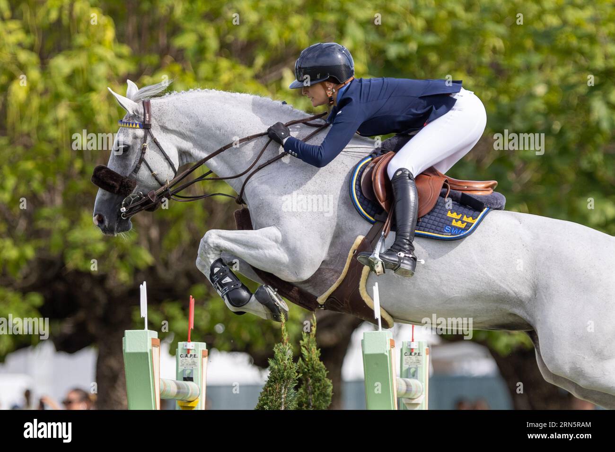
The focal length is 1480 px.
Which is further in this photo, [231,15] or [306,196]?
[231,15]

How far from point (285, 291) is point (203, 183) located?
8.80m

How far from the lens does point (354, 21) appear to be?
19.3 m

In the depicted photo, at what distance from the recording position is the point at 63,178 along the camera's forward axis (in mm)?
19687

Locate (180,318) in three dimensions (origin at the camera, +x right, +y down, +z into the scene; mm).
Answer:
(-1675, 1219, 19531)

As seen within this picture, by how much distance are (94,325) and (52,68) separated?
4796 mm

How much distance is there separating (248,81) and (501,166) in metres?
4.18

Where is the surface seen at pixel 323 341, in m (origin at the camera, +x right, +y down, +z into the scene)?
(0.25, 1.74, 22.39)

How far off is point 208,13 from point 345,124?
12.0 m

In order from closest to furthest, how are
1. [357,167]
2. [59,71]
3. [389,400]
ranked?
1. [389,400]
2. [357,167]
3. [59,71]

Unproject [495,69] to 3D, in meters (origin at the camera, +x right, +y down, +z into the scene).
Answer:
(2.91, -2.42, 22.94)

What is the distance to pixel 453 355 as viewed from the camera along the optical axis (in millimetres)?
60437

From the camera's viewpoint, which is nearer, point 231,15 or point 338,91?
point 338,91

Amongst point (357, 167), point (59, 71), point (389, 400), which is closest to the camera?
point (389, 400)

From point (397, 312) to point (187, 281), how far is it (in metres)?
11.9

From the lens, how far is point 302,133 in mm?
9625

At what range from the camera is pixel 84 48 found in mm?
17812

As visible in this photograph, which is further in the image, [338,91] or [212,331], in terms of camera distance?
[212,331]

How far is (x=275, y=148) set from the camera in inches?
378

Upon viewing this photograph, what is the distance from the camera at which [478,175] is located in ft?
65.5

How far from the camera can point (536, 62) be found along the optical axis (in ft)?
67.7

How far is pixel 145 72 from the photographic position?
1983cm

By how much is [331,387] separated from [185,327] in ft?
31.0
